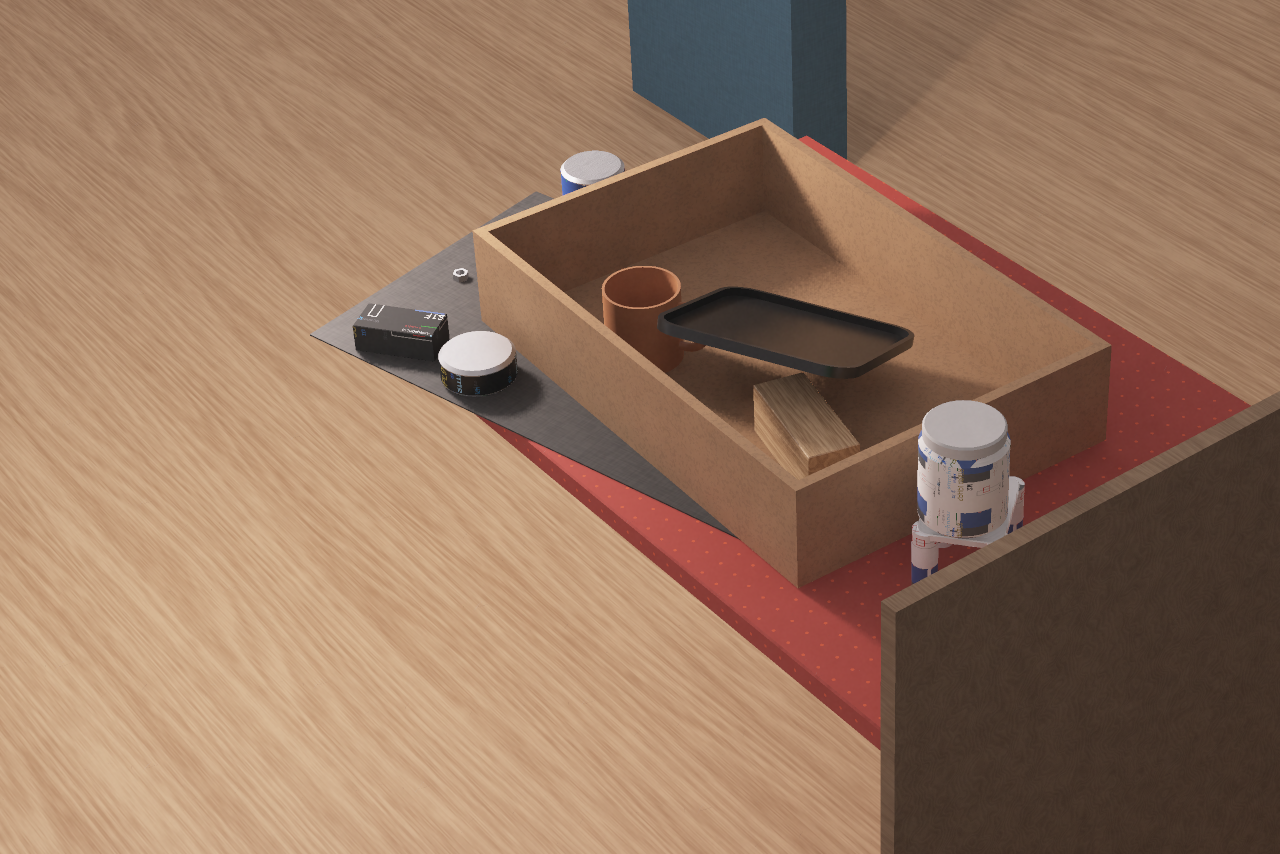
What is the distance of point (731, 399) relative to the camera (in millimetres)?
2896

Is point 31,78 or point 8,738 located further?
point 31,78

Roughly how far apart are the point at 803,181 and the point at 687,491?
1.664 ft

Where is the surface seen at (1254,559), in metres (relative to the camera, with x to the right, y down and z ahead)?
(0.608, 0.131, 2.659)

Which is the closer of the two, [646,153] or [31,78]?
[646,153]

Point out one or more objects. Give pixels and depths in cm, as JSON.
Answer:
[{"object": "block", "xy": [800, 426], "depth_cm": 274.8}, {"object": "can", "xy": [478, 364], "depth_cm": 291.8}]

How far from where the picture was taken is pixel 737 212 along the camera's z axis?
3181 millimetres

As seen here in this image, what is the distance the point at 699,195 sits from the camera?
123.36 inches

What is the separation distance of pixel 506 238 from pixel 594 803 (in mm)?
965

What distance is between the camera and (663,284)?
2.957 m

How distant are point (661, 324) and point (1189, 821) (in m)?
0.761

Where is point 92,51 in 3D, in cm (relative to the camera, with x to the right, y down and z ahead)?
(-111.5, -76.5, 547.8)

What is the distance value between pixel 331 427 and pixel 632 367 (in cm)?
168.0

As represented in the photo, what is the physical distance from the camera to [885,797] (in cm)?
249.1

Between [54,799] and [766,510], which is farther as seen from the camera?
[54,799]

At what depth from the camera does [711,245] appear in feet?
10.332

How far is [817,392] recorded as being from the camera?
9.170ft

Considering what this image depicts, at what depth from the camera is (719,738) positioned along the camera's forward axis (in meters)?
3.726
